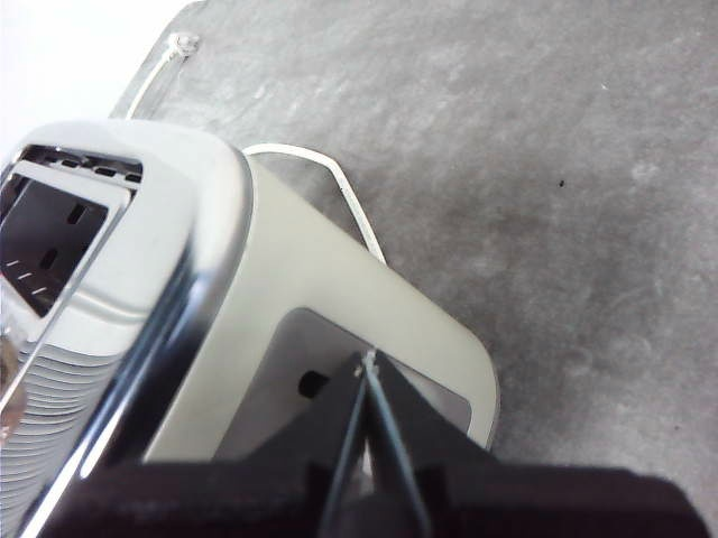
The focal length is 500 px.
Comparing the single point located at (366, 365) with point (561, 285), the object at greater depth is point (561, 285).
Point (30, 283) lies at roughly 6.8 inches from the camera.
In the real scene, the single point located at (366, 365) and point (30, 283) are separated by 5.0 inches, point to point.
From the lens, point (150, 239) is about 4.9 inches away.
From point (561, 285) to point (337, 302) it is 6.0 inches.
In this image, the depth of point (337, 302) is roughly 5.6 inches.
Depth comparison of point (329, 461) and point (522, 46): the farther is point (522, 46).
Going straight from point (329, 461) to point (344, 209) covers 12.5 inches.
